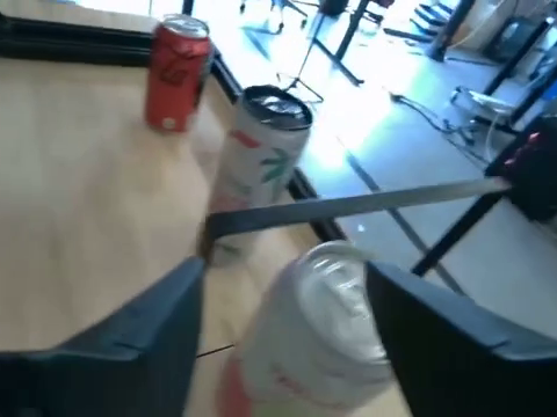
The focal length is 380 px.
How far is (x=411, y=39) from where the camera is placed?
4.327 metres

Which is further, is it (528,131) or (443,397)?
(528,131)

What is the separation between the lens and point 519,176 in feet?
8.234

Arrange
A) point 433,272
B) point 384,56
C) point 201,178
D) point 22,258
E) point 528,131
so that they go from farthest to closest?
point 384,56
point 528,131
point 433,272
point 201,178
point 22,258

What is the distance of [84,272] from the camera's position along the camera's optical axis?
11.61 inches

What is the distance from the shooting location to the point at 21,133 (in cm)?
37.0

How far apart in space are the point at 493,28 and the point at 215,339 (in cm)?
572.3

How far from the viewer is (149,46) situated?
0.557m

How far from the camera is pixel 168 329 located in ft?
0.230

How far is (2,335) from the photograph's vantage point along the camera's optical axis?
244 millimetres

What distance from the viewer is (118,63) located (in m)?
0.514

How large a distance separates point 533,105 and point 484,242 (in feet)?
5.271

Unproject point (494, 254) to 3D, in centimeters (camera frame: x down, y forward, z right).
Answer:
(24.5, 206.7, 115.3)

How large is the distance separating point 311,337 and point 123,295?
8.09 inches

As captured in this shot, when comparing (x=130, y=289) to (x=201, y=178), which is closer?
(x=130, y=289)

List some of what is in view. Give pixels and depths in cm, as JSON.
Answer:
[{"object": "pink-and-white can", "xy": [327, 306], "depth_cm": 14.6}]

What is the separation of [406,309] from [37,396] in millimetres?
71

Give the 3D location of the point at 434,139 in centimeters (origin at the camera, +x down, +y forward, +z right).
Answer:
(-50.3, 280.8, 113.3)
